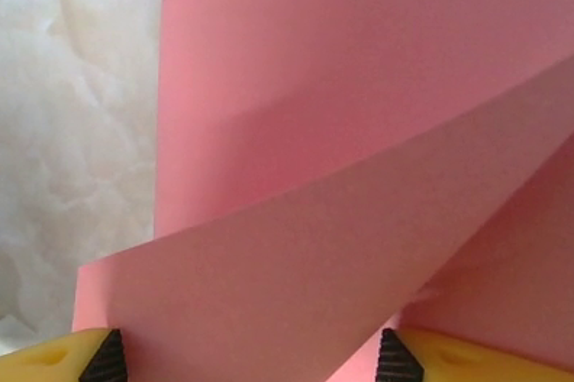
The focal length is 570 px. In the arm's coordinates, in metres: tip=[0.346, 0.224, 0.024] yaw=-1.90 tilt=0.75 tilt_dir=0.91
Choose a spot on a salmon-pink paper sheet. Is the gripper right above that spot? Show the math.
Salmon-pink paper sheet: pixel (435, 119)
Spot straight below the gripper: (254, 355)
Error right in the picture ≈ 0.023 m
Error up in the picture ≈ 0.041 m
Picture right, in the arm's axes = (cos(yaw), sin(yaw)) = (cos(-1.90), sin(-1.90)) = (-0.323, -0.946)
Picture up, in the arm's axes = (-sin(yaw), cos(yaw)) = (0.946, -0.323)
Move = error right · picture right + error up · picture up = 0.023 · (-0.323, -0.946) + 0.041 · (0.946, -0.323) = (0.031, -0.035) m
Target = tip + move = (0.346, 0.224) + (0.031, -0.035) = (0.377, 0.189) m
Length of the move = √(0.031² + (-0.035)²) = 0.047 m
Lined up (within 0.02 m)? 0.047 ≥ 0.02, so no
